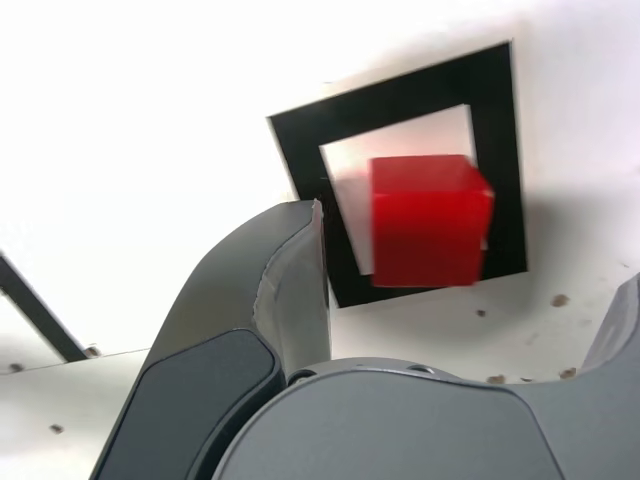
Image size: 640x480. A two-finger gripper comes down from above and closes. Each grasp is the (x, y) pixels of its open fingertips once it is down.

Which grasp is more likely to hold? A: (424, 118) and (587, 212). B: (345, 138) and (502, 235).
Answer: B

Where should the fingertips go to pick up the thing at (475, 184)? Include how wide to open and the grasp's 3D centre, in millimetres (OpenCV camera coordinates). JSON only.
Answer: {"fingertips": [[345, 211], [492, 208]], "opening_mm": 62, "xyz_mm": [43, -13, 168]}

